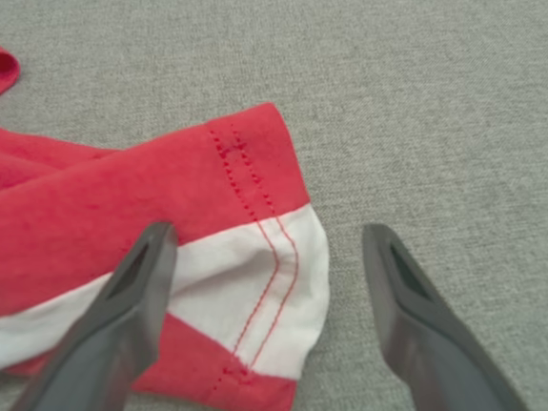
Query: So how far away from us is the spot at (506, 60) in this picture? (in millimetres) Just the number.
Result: 189
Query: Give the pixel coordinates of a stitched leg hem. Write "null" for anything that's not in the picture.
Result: (261, 237)
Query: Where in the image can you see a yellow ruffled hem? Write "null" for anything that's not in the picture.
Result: null
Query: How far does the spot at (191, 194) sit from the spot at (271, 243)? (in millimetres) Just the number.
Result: 22
